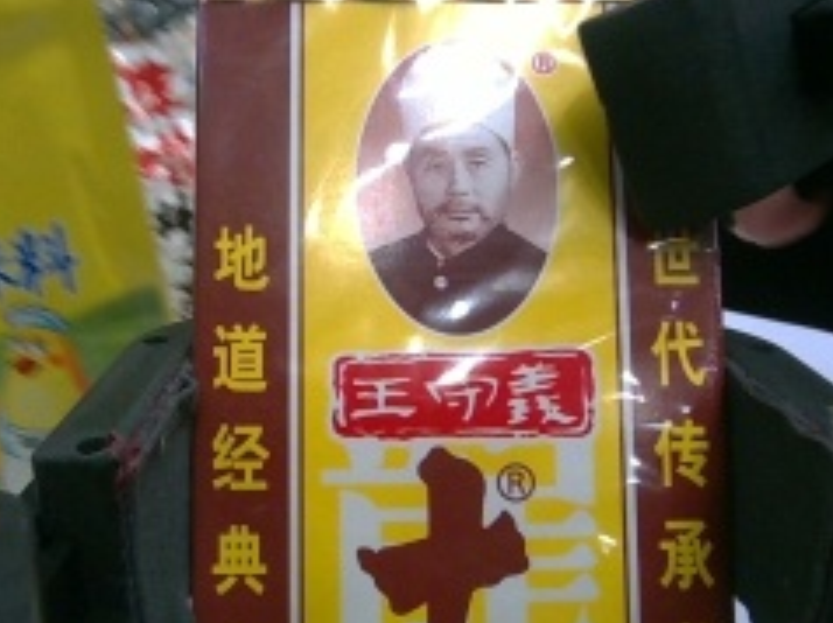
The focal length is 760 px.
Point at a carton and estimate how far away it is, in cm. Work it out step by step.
Location: (460, 390)
Edges: (197, 365), (719, 365)
Apparent size = 719 - 197 = 522 px
True size ≈ 5.3 cm
Distance = focal length × true size / apparent size = 760 × 5.3 / 522 = 7.7 cm
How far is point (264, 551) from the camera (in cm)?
7.5
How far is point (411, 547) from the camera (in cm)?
7.5
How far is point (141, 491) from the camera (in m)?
0.066
